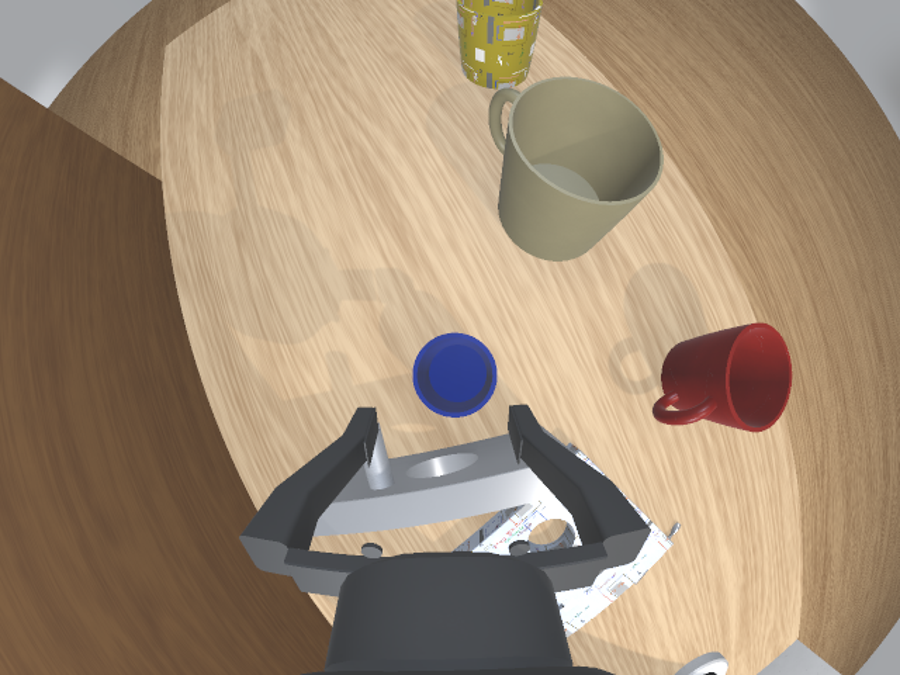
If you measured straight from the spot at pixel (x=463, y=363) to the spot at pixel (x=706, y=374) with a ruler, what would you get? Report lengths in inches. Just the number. 7.0
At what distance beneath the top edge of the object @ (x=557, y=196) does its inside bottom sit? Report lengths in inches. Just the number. 4.2
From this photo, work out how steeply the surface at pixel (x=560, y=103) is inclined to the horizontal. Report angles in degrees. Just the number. 90
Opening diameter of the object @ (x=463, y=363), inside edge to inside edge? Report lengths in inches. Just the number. 1.8
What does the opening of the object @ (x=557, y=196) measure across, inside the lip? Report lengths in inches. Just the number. 3.6
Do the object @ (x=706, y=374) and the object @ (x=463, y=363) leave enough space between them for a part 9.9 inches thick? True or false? false
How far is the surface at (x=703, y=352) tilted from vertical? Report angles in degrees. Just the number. 3
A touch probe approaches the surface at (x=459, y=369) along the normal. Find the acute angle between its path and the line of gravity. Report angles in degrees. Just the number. 0
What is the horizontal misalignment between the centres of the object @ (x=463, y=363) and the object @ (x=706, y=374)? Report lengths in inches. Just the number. 8.1
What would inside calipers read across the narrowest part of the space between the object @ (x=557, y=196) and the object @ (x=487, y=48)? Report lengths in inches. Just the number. 3.2
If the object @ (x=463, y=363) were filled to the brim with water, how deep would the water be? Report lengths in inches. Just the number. 2.1
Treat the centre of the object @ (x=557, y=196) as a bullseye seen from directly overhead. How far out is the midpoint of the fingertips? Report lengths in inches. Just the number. 6.9
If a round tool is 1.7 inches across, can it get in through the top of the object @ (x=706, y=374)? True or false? true
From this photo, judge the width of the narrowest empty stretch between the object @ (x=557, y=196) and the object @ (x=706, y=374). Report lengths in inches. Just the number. 4.2
